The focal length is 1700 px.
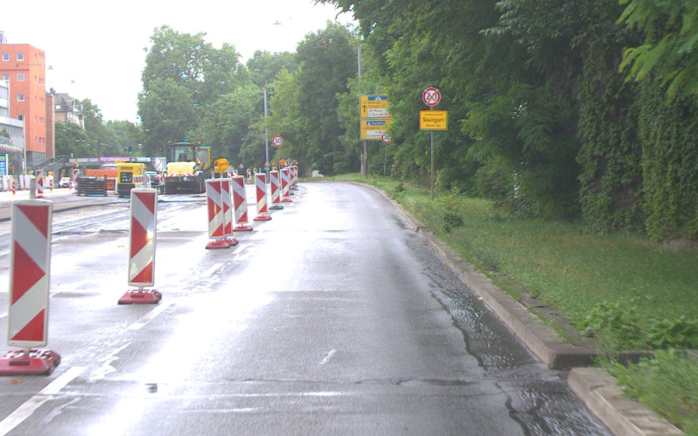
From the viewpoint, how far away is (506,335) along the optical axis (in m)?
15.0

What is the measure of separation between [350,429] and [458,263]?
15723mm

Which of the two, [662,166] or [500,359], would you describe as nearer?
[500,359]

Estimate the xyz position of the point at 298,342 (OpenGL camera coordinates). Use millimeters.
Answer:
(-435, -1066, -14598)

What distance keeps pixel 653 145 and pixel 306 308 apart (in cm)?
1385

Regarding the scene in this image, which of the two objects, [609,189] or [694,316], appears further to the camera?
[609,189]

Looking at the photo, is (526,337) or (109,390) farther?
(526,337)

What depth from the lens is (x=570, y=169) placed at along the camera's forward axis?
34.2 meters

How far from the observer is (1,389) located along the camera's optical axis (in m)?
11.6

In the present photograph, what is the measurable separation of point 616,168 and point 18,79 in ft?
66.1

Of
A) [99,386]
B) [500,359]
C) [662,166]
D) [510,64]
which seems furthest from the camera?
[510,64]

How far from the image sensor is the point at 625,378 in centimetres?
1095

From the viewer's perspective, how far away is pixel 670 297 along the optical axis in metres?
17.2

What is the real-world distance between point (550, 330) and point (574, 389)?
9.81 ft

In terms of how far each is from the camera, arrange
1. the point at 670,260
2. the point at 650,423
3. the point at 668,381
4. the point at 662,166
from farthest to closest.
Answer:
the point at 662,166
the point at 670,260
the point at 668,381
the point at 650,423

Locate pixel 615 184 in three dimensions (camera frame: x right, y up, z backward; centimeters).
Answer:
(495, 62, -3141)

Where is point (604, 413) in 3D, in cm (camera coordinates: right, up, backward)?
(157, -120, -1047)

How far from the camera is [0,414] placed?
10.5 metres

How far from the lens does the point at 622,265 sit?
22.2m

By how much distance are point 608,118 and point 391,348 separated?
18147mm

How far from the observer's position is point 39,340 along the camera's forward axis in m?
12.6

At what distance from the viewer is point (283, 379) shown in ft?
39.6

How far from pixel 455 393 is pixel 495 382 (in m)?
0.76
